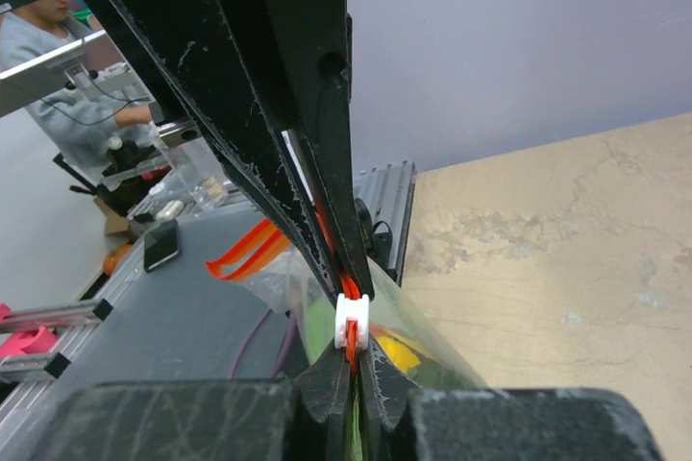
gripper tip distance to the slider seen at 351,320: 1.5 centimeters
